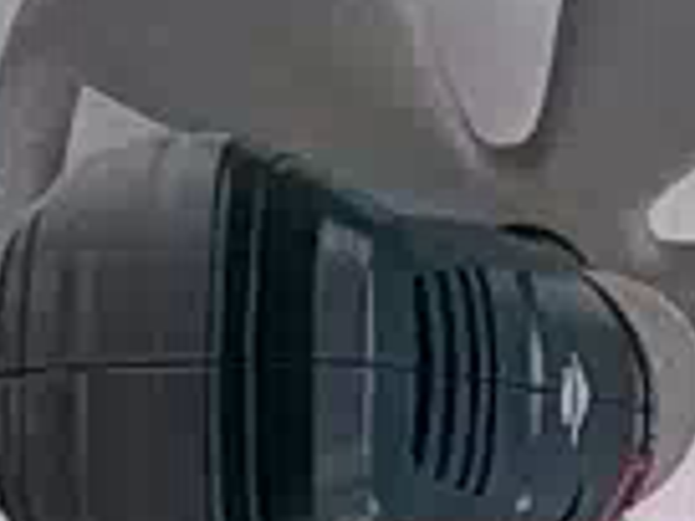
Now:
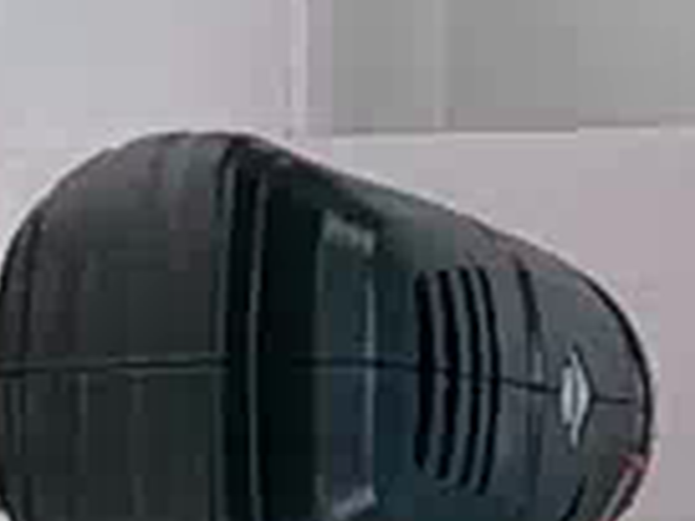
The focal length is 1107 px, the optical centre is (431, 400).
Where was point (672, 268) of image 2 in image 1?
out of view
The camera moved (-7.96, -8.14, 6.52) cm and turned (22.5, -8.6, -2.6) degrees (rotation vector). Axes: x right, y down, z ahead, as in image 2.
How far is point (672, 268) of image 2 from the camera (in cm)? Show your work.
Match in image 1: out of view, so can't triangulate
Estimated depth ~ 30.2 cm
